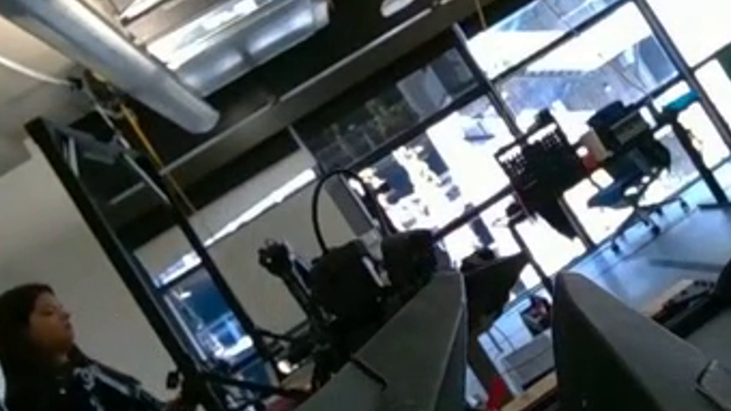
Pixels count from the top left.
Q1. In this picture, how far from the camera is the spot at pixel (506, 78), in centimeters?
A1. 404.3

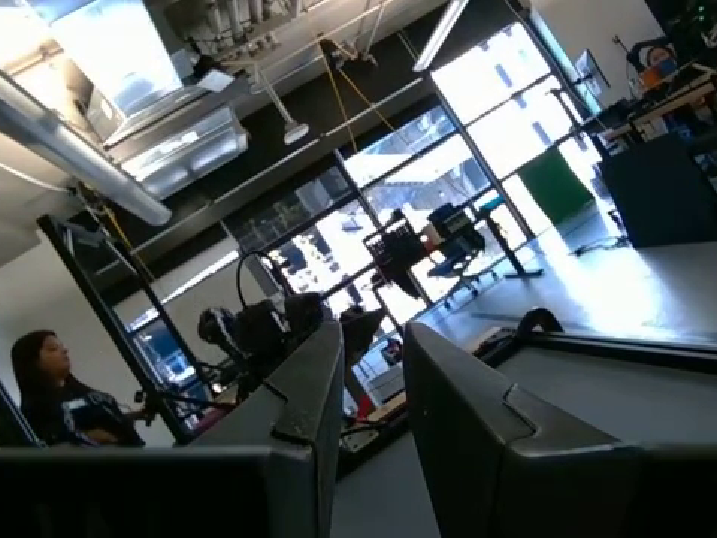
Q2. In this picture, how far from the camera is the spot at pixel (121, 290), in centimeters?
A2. 328.9

